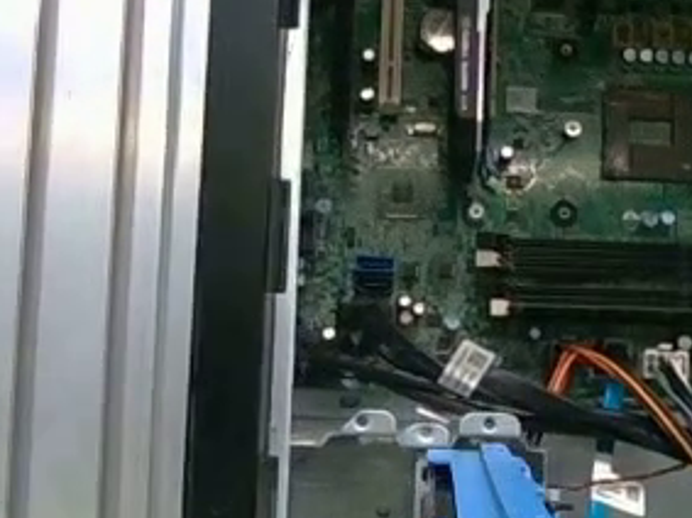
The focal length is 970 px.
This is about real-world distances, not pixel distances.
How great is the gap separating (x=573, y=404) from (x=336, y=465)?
0.119m

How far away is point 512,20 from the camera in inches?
17.21

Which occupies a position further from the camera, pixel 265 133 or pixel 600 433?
pixel 600 433

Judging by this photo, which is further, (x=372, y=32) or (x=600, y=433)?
(x=372, y=32)

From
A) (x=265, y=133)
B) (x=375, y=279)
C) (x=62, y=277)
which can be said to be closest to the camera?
(x=265, y=133)

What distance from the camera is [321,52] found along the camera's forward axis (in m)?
0.439

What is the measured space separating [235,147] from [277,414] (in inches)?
2.88

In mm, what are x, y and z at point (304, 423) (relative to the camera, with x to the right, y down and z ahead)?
(-16, 67, 394)

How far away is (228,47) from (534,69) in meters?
0.197

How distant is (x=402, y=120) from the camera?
431 mm

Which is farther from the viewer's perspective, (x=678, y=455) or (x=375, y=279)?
(x=375, y=279)

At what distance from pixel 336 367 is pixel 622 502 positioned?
0.395ft

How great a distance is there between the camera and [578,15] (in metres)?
0.435

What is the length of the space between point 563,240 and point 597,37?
0.096 metres

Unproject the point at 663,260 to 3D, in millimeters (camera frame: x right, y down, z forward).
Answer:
(137, 0, 409)

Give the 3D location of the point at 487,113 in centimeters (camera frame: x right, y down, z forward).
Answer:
(5.3, -5.3, 35.8)

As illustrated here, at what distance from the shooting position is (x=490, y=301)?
1.296 feet

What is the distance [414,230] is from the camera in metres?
0.423

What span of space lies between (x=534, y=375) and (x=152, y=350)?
0.556 feet

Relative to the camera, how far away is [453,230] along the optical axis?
0.422 m

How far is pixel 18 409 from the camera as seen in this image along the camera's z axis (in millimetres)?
441

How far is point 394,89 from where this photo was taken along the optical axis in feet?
1.383

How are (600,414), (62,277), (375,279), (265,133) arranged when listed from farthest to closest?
(62,277), (375,279), (600,414), (265,133)
